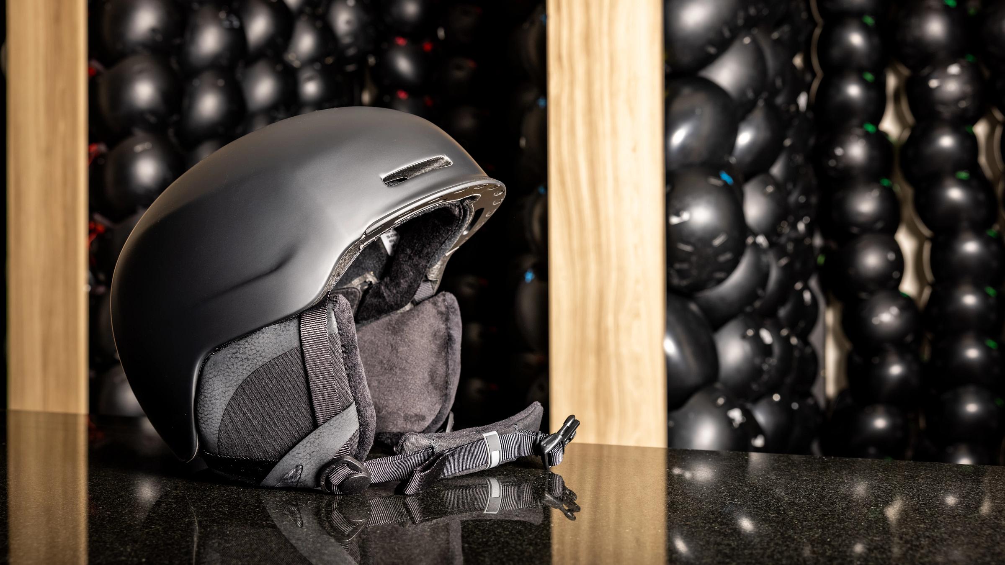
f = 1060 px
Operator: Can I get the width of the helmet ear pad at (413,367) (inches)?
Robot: 3.3 inches
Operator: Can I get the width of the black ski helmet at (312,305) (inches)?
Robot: 9.1 inches
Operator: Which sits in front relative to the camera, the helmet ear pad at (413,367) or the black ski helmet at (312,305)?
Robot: The black ski helmet
